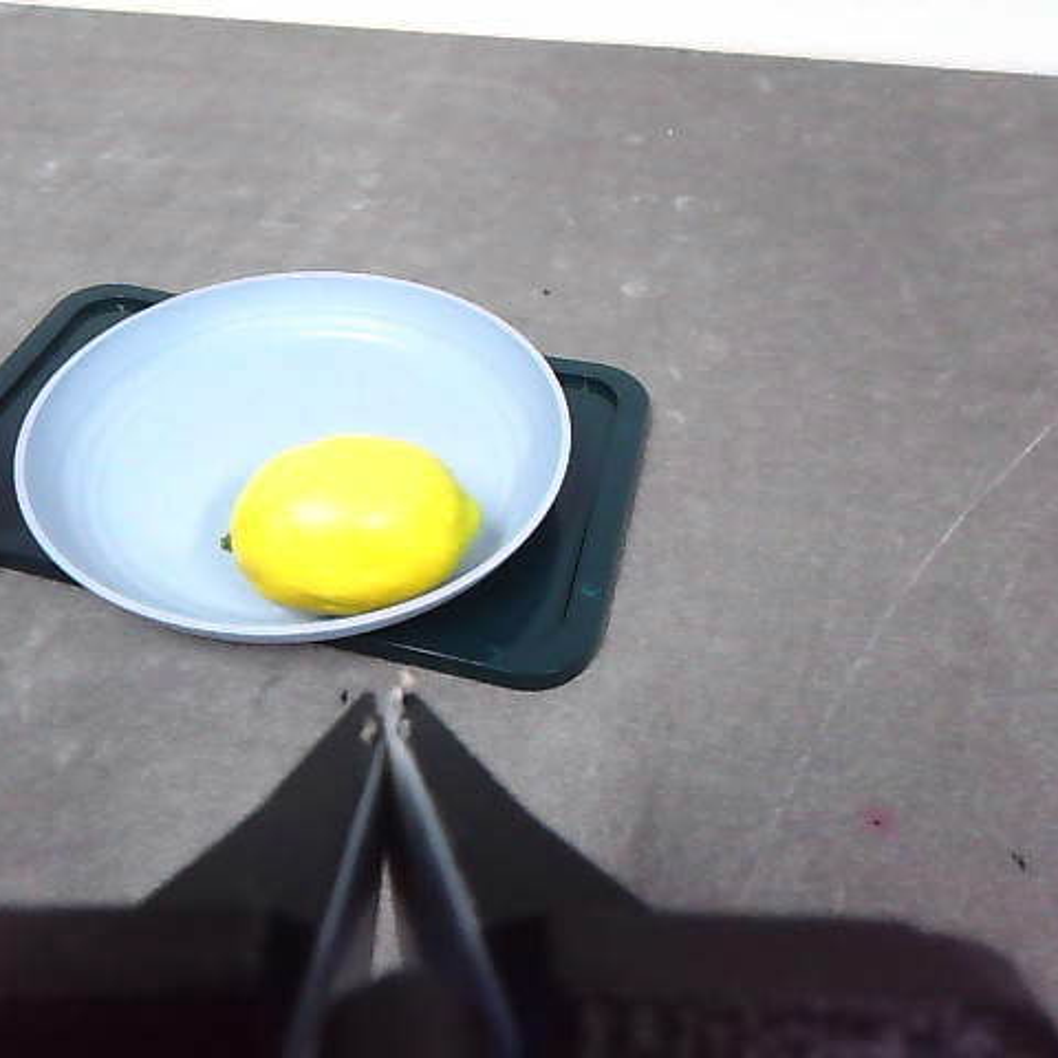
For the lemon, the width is 0.073m.
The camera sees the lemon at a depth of 0.292m.
